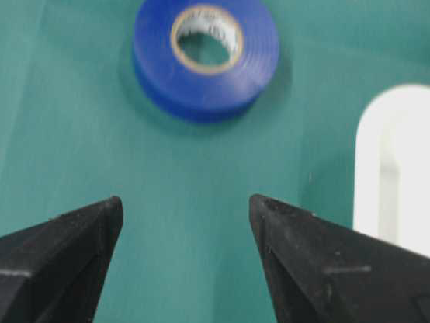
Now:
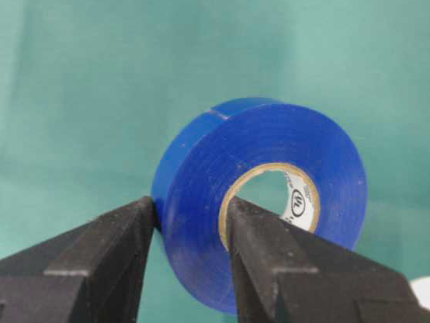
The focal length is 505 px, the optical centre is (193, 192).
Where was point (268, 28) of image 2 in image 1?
out of view
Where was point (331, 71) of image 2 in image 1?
out of view
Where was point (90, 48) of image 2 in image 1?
out of view
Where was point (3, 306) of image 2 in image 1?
on the gripper
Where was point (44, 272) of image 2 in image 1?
on the gripper
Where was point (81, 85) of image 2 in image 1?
out of view
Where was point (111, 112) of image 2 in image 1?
out of view
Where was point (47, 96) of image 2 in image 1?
out of view
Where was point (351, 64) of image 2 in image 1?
out of view
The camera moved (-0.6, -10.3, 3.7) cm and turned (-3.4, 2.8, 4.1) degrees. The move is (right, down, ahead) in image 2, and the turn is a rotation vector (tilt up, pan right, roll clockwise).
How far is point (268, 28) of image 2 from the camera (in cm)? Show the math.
In image 1: out of view, so can't triangulate
Estimated depth ≈ 26.6 cm
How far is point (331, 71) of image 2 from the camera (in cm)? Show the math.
In image 1: out of view, so can't triangulate
Estimated depth ≈ 26.7 cm
